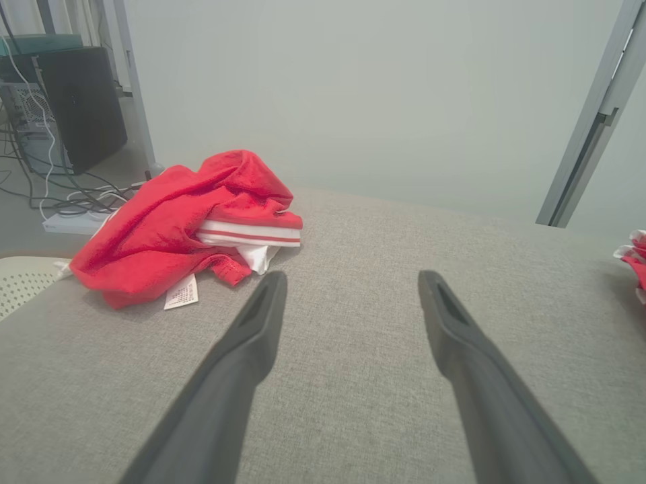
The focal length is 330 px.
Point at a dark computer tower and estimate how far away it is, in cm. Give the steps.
Position in the image: (78, 99)
Opposite edges: (46, 53), (77, 173)
Size in the image = √((77 - 46)² + (173 - 53)²) = 124 px
Physical size ≈ 45.5 cm
Depth = focal length × physical size / size in the image = 330 × 45.5 / 124 = 121.1 cm
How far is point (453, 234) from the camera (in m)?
0.390
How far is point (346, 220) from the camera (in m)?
0.400
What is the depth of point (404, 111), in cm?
67.5
